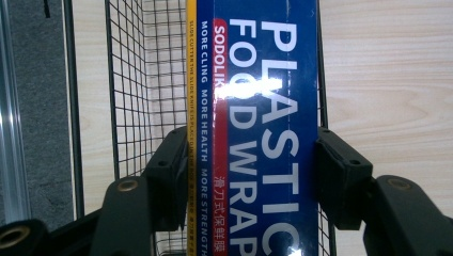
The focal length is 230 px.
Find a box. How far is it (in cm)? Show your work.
Location: (252, 59)
Edge pixels: (188, 128), (317, 127)
Apparent span = √((317 - 188)² + (128 - 127)²) = 129 px
Actual span ≈ 4.6 cm
Depth = focal length × actual span / apparent span = 230 × 4.6 / 129 = 8.2 cm
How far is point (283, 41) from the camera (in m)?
0.08
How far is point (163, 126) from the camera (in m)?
0.24
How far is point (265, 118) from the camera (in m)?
0.08
